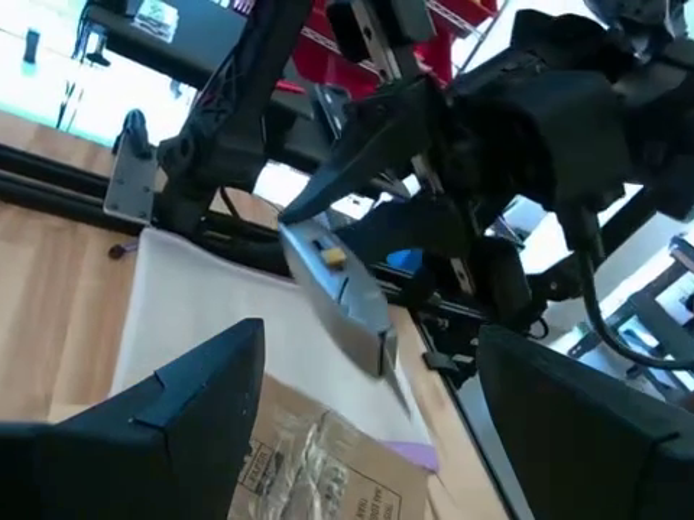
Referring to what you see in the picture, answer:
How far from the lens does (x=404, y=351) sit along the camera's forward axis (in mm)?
634

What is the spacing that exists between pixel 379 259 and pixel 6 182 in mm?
427

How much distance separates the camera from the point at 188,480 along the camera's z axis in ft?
0.208

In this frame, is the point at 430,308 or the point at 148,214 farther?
the point at 430,308

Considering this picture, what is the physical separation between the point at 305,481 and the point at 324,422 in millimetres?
42

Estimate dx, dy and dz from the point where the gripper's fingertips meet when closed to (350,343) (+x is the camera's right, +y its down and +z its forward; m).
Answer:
(-0.003, 0.007, 0.042)

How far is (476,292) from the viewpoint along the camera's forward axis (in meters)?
0.289

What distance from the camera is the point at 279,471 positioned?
253 mm

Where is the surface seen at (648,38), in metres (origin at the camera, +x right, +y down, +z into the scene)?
(0.153, -0.113, 0.245)

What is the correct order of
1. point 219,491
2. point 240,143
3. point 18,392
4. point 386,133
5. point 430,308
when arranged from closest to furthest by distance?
1. point 219,491
2. point 386,133
3. point 18,392
4. point 240,143
5. point 430,308

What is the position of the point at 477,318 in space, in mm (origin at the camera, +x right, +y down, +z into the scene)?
(211, 95, 770)

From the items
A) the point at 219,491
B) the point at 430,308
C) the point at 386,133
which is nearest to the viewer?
the point at 219,491

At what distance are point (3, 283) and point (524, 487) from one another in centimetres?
44.9

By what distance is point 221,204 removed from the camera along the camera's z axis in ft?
2.130

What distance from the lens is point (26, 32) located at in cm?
244.8

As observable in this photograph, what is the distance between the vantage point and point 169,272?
504 mm

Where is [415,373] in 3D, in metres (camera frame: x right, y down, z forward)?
(0.088, 0.147, 0.610)

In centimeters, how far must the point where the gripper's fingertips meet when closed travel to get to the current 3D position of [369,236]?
13.9

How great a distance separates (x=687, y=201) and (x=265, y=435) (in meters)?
0.249

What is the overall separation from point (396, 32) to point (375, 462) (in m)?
0.243

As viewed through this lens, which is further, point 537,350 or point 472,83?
point 472,83

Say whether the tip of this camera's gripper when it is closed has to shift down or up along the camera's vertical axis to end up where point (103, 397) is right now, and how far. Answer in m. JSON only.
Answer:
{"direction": "down", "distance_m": 0.090}

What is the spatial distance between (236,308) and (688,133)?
1.395ft

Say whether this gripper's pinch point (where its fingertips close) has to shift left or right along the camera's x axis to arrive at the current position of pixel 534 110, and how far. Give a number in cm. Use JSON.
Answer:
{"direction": "right", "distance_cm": 7.6}

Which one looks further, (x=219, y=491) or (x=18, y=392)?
(x=18, y=392)

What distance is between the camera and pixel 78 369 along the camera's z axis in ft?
1.207

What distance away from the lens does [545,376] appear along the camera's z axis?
0.078m
